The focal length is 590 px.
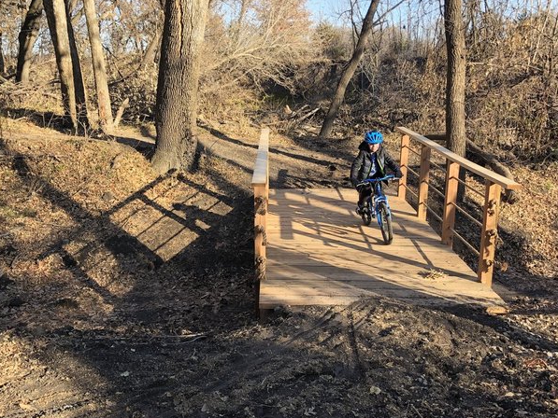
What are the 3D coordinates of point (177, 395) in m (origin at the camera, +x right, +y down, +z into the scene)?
(-0.77, 1.41, 4.44)

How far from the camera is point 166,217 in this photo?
10.3 metres

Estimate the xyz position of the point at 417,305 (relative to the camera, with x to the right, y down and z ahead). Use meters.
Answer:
(1.37, 0.96, 5.88)

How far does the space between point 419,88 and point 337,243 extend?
982 cm

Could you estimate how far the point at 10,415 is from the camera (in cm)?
425

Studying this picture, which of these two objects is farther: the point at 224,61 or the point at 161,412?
the point at 224,61

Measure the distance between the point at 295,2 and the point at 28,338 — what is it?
17283 millimetres

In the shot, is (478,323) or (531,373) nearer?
(531,373)

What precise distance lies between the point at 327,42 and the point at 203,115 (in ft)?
25.1

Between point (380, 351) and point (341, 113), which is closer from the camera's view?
point (380, 351)

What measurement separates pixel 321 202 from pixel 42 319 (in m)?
4.96

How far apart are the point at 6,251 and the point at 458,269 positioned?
6699 millimetres

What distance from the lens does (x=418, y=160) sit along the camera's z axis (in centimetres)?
1347

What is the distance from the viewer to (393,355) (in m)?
4.88

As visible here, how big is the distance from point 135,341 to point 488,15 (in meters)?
11.4

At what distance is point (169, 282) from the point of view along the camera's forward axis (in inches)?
343

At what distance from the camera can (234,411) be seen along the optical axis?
4160 mm

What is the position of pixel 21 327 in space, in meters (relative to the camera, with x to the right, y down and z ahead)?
(-2.99, 1.39, 6.79)

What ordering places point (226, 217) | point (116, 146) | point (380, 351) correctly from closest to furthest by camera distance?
point (380, 351)
point (226, 217)
point (116, 146)

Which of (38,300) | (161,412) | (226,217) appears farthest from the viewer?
(226,217)

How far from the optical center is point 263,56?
20.7m

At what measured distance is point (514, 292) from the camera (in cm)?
844

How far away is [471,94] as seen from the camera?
14.0m
